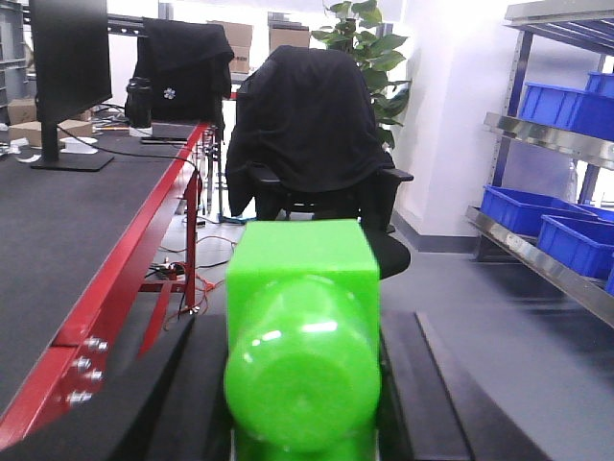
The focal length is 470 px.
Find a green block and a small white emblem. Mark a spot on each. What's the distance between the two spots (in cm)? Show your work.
Green block: at (300, 264), depth ~ 9.2 cm
Small white emblem: at (169, 93), depth ~ 210.7 cm
Difference in the image plane ~ 76.4 cm
Depth difference = 210.7 - 9.2 = 201.5 cm
Distance = sqrt(difference in the image plane**2 + depth difference**2) = sqrt(76.4**2 + 201.5**2) = 215.5 cm
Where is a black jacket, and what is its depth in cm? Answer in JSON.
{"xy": [187, 58], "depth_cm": 199.7}
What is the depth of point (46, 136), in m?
1.31
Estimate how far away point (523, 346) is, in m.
2.01
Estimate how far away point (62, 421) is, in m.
0.07
